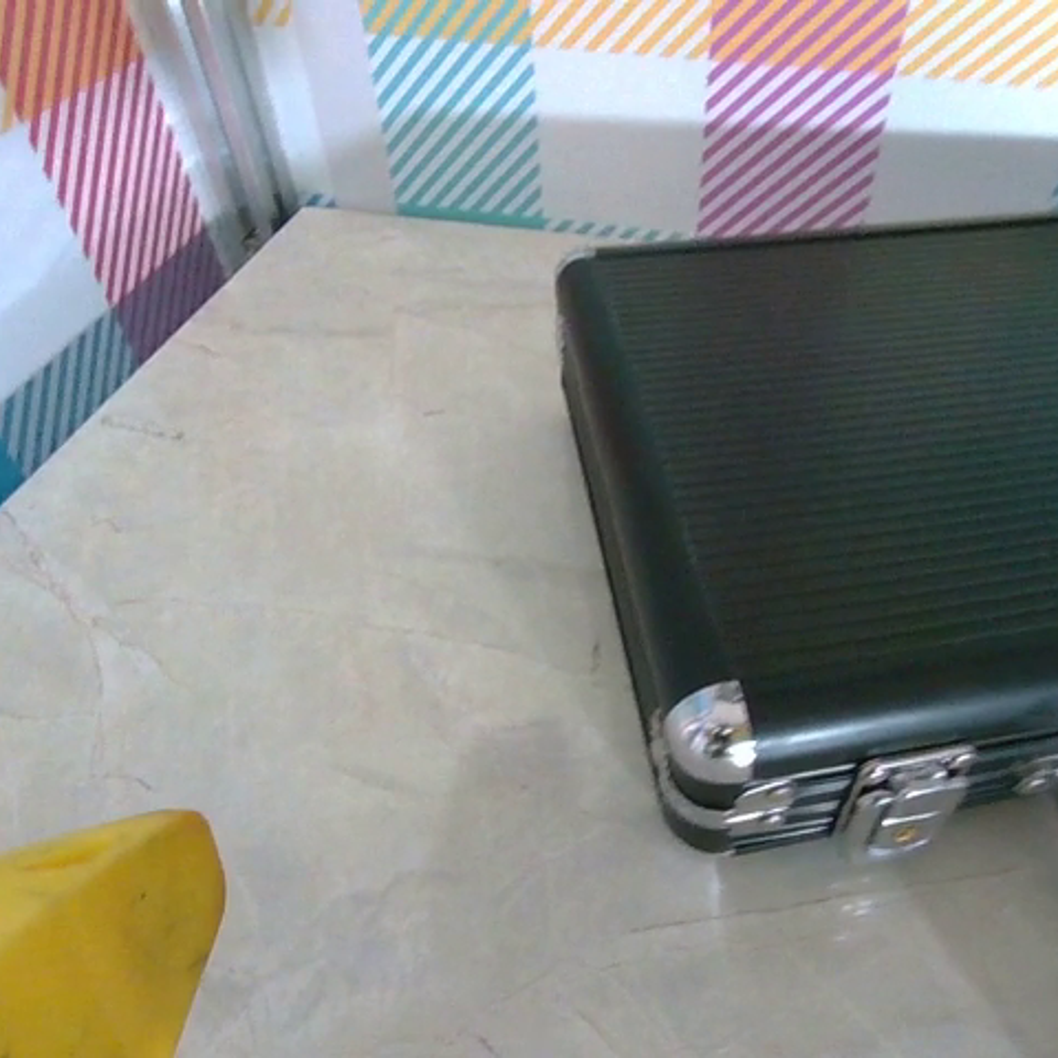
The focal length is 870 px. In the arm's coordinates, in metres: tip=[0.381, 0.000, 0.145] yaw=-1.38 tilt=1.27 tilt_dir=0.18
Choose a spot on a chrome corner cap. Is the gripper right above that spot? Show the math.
Chrome corner cap: at (706, 732)
Going straight down, the gripper lands: below the picture
Gap right in the picture ≈ 0.014 m
Gap up in the picture ≈ 0.057 m
Picture right, in the arm's axes = (cos(yaw), sin(yaw)) = (cos(-1.38), sin(-1.38)) = (0.190, -0.982)
Picture up, in the arm's axes = (-sin(yaw), cos(yaw)) = (0.982, 0.190)
Move = gap right × picture right + gap up × picture up = 0.014 × (0.190, -0.982) + 0.057 × (0.982, 0.190) = (0.059, -0.003) m
Target = tip + move = (0.381, 0.000) + (0.059, -0.003) = (0.440, -0.003) m
Distance to move = √(0.059² + (-0.003)²) = 0.059 m
Lined up (within 0.02 m)? 0.059 ≥ 0.02, so no
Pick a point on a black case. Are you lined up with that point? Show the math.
Black case: at (964, 505)
Going straight down, the gripper lands: below the picture
Gap right in the picture ≈ 0.081 m
Gap up in the picture ≈ 0.120 m
Picture right, in the arm's axes = (cos(yaw), sin(yaw)) = (cos(-1.38), sin(-1.38)) = (0.190, -0.982)
Picture up, in the arm's axes = (-sin(yaw), cos(yaw)) = (0.982, 0.190)
Move = gap right × picture right + gap up × picture up = 0.081 × (0.190, -0.982) + 0.120 × (0.982, 0.190) = (0.133, -0.057) m
Target = tip + move = (0.381, 0.000) + (0.133, -0.057) = (0.514, -0.057) m
Distance to move = √(0.133² + (-0.057)²) = 0.145 m
Lined up (within 0.02 m)? 0.145 ≥ 0.02, so no
